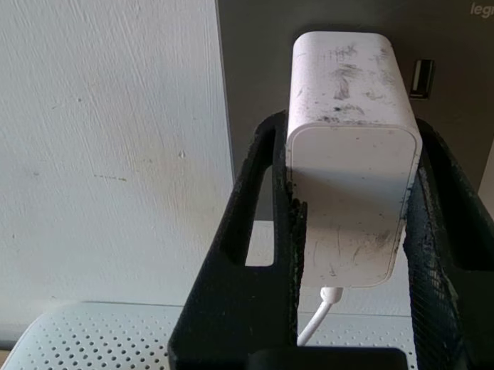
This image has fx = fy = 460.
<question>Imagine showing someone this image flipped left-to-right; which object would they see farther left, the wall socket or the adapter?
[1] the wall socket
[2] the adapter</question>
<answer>[2]</answer>
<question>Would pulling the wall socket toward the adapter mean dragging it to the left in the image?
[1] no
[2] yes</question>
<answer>[1]</answer>
